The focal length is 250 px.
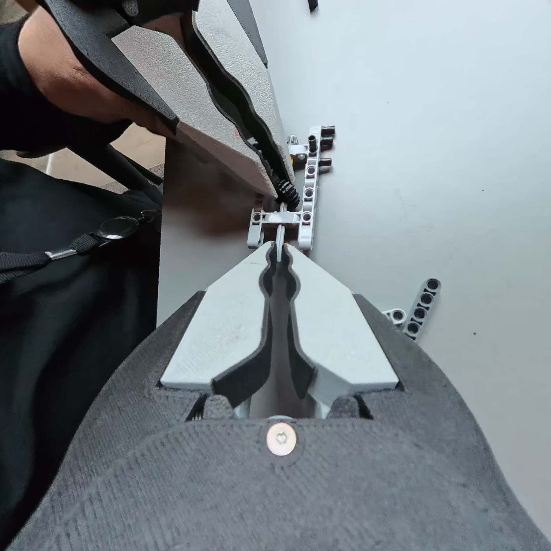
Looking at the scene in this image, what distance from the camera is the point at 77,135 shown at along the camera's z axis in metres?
0.209

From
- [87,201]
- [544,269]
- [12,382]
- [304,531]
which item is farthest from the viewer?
[87,201]

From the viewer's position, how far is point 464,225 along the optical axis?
126 millimetres

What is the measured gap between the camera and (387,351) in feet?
0.239

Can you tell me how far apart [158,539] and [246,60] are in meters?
0.183

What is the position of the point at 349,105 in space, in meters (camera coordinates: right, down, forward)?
(0.050, -0.114, 0.162)

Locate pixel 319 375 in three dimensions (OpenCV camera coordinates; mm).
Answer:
(12, 27, 68)

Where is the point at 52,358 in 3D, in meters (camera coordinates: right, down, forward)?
(-0.147, 0.055, 0.169)

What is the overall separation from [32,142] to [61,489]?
0.948 ft

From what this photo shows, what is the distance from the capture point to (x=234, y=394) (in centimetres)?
7.0

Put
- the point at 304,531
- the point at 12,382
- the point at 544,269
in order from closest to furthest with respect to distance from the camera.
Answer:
the point at 304,531 → the point at 544,269 → the point at 12,382

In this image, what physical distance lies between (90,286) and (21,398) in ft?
0.250

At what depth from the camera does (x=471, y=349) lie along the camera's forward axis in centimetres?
11.7

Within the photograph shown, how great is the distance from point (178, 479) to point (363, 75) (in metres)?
0.221

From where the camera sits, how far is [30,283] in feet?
0.553

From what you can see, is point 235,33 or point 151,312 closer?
point 235,33

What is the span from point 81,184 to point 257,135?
0.603ft

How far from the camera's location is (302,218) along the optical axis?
0.484 ft

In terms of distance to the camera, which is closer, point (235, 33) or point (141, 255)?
point (235, 33)

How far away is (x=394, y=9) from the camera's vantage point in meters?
0.161

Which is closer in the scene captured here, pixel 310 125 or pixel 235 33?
pixel 235 33

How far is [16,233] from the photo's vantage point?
163mm

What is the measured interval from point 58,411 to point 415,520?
0.719ft
